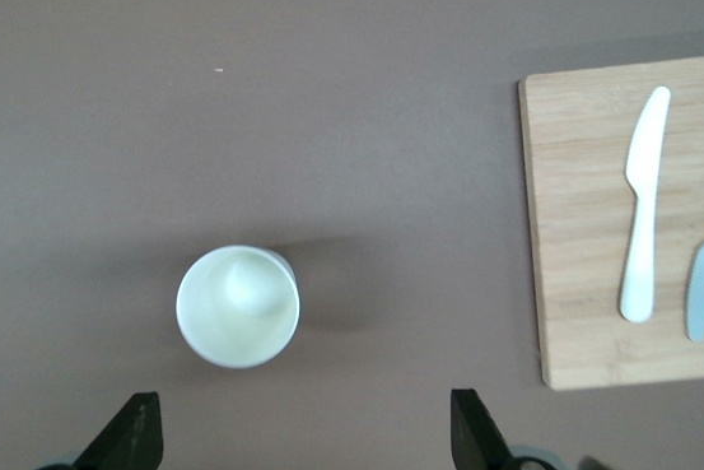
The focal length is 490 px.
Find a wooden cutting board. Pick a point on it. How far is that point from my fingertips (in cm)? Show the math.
Where the fingertips would meet: pixel (305, 398), depth ≈ 16.4 cm
Wooden cutting board: pixel (578, 229), depth ≈ 36.5 cm
Forward = object depth − fingertip depth = 36.5 − 16.4 = 20.1 cm
Right of the fingertips ≈ 19.0 cm
Down from the fingertips ≈ -5.1 cm
Straight-line distance = √(forward² + right² + down²) = √(20.1² + 19.0² + (-5.1)²) = 28.1 cm
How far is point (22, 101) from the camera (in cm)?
38.2
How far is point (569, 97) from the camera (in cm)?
36.1
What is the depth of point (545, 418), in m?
0.383
